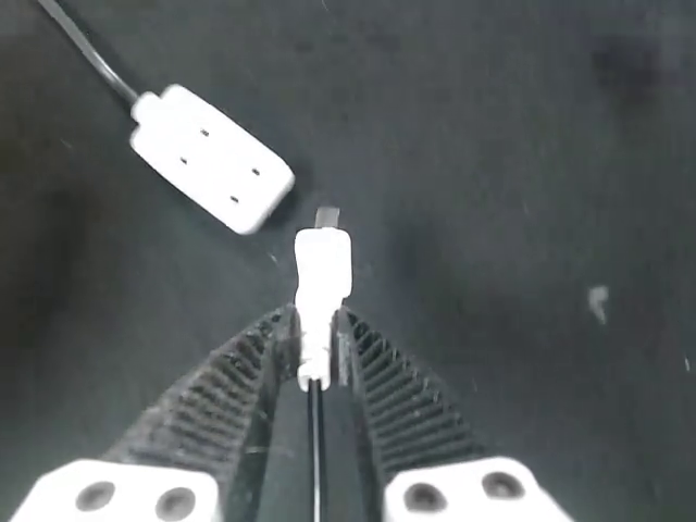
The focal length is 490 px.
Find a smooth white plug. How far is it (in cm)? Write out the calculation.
Position in the image: (187, 140)
Endpoints: (137, 101), (274, 208)
Size in pixels = √((274 - 137)² + (208 - 101)²) = 174 px
Real size ≈ 5.9 cm
Depth = focal length · real size / size in pixels = 490 · 5.9 / 174 = 16.6 cm
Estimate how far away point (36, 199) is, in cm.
18.0
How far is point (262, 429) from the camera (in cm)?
9.8
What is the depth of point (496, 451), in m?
0.084
